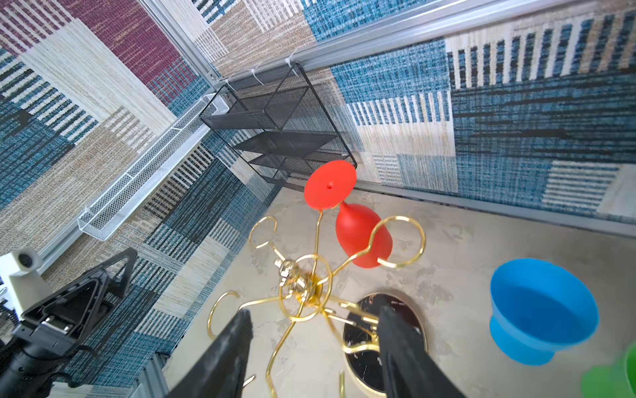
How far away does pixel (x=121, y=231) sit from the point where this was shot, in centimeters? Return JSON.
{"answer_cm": 61.4}
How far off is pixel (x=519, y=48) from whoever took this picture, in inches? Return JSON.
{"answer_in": 11.3}
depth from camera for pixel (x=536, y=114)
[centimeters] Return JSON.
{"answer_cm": 33.4}
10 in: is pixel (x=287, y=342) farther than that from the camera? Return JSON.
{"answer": true}
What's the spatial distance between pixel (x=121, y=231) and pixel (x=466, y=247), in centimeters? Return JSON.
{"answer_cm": 85.3}
